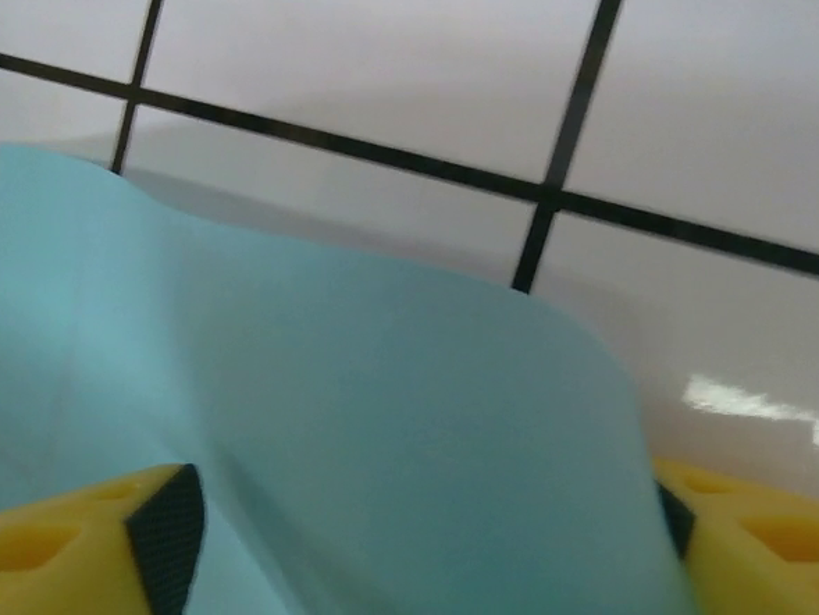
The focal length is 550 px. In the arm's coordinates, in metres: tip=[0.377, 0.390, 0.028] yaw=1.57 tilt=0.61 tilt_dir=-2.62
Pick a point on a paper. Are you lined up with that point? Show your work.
Paper: pixel (367, 406)
Going straight down, the gripper lands at: (422, 474)
Error right in the image ≈ -0.011 m
Error up in the image ≈ 0.012 m
Image right, in the arm's axes = (cos(yaw), sin(yaw)) = (cos(1.57), sin(1.57)) = (0.001, 1.000)
Image up, in the arm's axes = (-sin(yaw), cos(yaw)) = (-1.000, 0.001)
Move = error right × image right + error up × image up = -0.011 × (0.001, 1.000) + 0.012 × (-1.000, 0.001) = (-0.012, -0.011) m
Target = tip + move = (0.377, 0.390) + (-0.012, -0.011) = (0.365, 0.379) m
Length of the move = √((-0.012)² + (-0.011)²) = 0.016 m
Lined up (within 0.02 m)? 0.016 < 0.02, so yes
